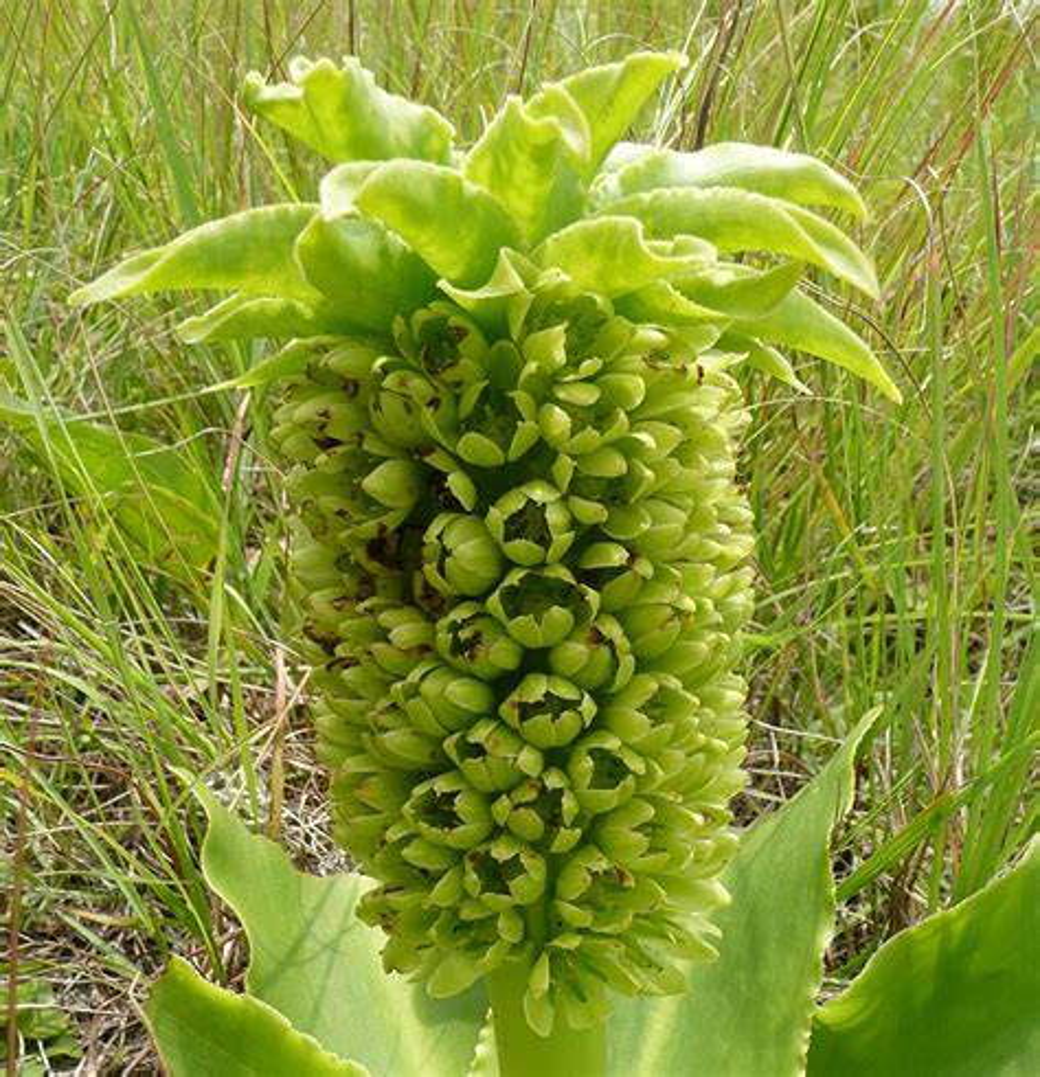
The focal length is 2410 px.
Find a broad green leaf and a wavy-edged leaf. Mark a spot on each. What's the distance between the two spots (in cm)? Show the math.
Broad green leaf: pixel (751, 227), depth ≈ 43.5 cm
Wavy-edged leaf: pixel (736, 174), depth ≈ 45.4 cm
Offset in the image plane ≈ 1.2 cm
Depth offset = 45.4 - 43.5 = 1.9 cm
Straight-line distance = sqrt(offset in the image plane^2 + depth offset^2) = sqrt(1.2^2 + 1.9^2) = 2.2 cm
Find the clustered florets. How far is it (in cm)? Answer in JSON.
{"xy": [521, 501], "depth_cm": 43.7}
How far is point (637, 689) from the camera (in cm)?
45.2
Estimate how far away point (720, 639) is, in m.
0.462
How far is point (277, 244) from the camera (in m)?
0.438
